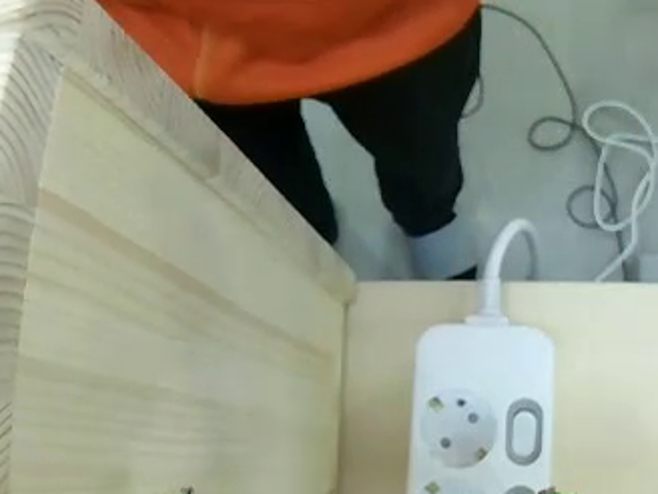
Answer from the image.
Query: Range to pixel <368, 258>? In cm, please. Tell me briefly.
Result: Along the camera's viewing axis, pixel <368, 258> is 134.6 centimeters out.
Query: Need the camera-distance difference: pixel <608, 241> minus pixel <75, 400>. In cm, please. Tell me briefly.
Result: Pixel <608, 241> is farther from the camera than pixel <75, 400> by 113.8 centimeters.
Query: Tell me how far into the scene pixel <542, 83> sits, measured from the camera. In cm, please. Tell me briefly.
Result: From the viewpoint of this photo, pixel <542, 83> is 141.4 centimeters away.
